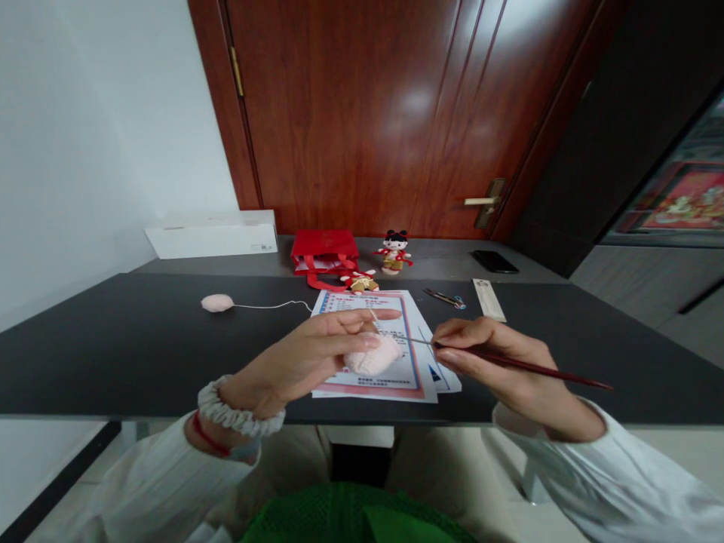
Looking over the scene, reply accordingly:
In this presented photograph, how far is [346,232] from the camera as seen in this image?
0.758 metres

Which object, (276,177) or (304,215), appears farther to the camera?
(304,215)

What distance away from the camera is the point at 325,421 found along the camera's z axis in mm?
343

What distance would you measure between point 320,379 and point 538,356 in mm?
163

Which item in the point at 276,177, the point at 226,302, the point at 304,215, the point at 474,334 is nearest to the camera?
the point at 474,334

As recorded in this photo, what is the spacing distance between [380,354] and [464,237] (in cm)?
94.8

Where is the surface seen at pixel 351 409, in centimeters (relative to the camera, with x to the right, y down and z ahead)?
(-1.6, 25.2, 33.4)

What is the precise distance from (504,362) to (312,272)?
508mm

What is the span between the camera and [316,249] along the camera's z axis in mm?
648

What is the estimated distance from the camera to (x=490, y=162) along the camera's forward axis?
32.99 inches

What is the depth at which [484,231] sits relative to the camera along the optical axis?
1.001m

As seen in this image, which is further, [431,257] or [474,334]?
[431,257]

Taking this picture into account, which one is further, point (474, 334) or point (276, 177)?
point (276, 177)

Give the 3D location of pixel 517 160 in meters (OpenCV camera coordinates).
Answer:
(0.530, -0.507, 0.840)

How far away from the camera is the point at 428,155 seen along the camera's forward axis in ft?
2.675

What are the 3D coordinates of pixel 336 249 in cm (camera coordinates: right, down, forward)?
(-7.3, -8.4, 66.0)

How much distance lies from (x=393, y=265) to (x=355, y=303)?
0.706 feet

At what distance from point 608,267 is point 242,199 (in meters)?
1.215

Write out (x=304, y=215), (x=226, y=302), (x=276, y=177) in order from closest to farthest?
(x=226, y=302) < (x=276, y=177) < (x=304, y=215)

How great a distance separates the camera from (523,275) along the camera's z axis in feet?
2.315

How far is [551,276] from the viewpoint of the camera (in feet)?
2.325

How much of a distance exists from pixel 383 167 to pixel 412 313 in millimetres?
684

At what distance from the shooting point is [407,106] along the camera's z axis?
718 millimetres
